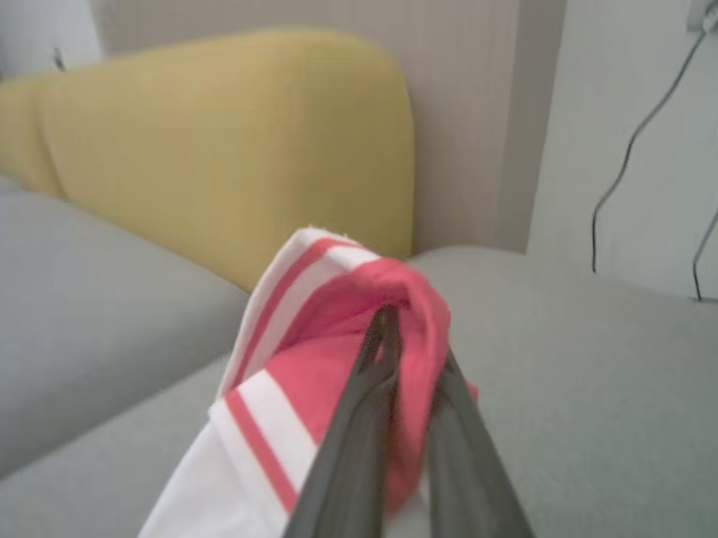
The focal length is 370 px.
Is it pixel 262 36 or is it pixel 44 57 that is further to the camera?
pixel 44 57

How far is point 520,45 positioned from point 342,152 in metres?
0.327

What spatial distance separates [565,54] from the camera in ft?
2.094

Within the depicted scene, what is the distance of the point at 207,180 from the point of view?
2.015 ft

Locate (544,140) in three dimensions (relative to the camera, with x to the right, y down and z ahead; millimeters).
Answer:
(374, -263, 710)

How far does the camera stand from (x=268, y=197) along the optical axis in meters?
0.535

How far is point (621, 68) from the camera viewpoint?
0.585 metres

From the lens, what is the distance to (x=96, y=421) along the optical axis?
15.90 inches

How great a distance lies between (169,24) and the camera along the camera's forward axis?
1068mm

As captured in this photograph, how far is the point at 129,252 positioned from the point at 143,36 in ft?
2.877

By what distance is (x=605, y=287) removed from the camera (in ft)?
1.383

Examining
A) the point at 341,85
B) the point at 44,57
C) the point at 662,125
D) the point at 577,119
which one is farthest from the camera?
the point at 44,57

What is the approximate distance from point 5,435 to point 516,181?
780mm

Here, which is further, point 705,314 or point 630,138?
point 630,138

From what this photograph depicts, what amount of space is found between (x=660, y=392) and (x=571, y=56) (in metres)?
0.632

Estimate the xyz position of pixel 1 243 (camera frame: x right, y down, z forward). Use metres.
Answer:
(-0.634, -0.046, 0.698)

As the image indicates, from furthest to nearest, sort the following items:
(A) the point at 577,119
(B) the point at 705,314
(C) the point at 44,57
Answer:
(C) the point at 44,57
(A) the point at 577,119
(B) the point at 705,314

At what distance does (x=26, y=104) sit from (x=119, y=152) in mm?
701

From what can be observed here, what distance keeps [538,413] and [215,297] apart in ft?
1.495

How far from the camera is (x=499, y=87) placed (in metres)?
0.574

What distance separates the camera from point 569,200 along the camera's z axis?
0.722m

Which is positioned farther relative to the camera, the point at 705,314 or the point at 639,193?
the point at 639,193

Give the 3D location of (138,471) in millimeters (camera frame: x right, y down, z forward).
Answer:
(-144, 133, 245)
